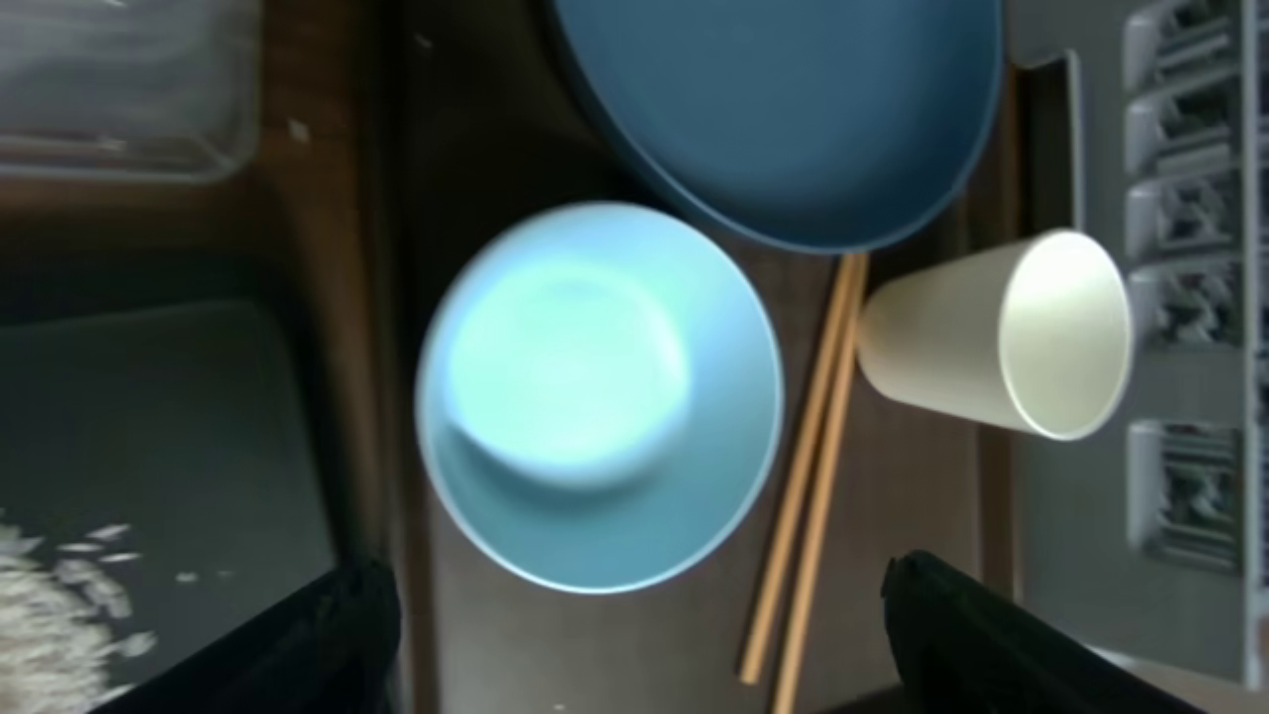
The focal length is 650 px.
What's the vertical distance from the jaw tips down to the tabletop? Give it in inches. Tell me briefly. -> The tips are 5.6 in up.
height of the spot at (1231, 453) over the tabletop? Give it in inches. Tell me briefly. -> Its height is 3.6 in.
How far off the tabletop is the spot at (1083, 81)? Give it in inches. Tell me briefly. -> Its height is 1.4 in.
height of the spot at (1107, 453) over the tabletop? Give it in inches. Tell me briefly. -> Its height is 1.8 in.
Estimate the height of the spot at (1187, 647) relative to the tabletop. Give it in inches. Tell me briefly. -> Its height is 3.0 in.
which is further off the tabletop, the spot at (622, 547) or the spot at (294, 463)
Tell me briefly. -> It's the spot at (622, 547).
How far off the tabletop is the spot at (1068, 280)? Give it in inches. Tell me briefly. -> It's 2.9 in up.
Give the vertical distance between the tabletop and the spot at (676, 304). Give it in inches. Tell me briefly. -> Its height is 0.8 in.
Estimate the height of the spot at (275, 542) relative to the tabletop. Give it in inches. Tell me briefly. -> It's 0.0 in up.
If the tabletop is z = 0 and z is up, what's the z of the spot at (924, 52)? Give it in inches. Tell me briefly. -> It's 1.0 in up.
